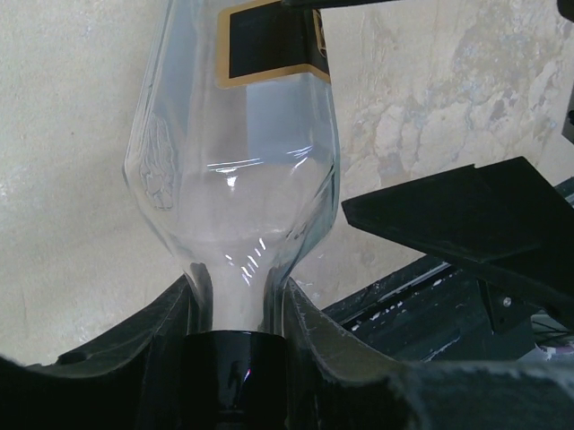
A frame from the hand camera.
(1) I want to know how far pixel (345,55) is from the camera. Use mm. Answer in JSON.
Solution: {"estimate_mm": 294}
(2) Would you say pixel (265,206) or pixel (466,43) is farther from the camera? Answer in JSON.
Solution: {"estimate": "pixel (466,43)"}
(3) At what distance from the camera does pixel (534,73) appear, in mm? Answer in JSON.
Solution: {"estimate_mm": 377}
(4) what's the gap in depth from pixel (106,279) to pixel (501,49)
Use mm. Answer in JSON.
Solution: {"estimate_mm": 113}
